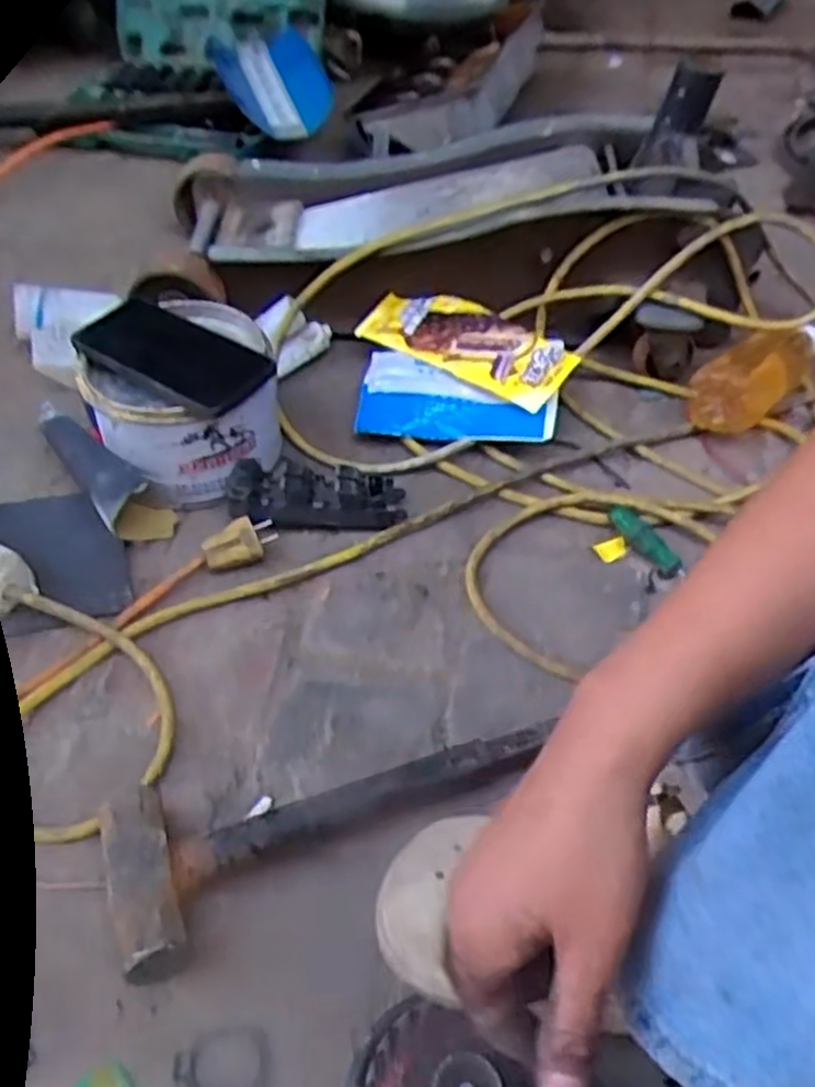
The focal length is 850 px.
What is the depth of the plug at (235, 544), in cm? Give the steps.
Opposite edges: (202, 555), (277, 532)
Actual span ≈ 6.0 cm
Span in the image = √((277 - 202)² + (555 - 532)²) = 78 px
Distance from the camera = focal length · actual span / span in the image = 850 · 6.0 / 78 = 65.4 cm
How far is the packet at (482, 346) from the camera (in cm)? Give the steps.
Opposite edges: (376, 304), (562, 386)
Actual span ≈ 18.5 cm
Span in the image = √((562 - 376)² + (386 - 304)²) = 203 px
Distance from the camera = focal length · actual span / span in the image = 850 · 18.5 / 203 = 77.5 cm
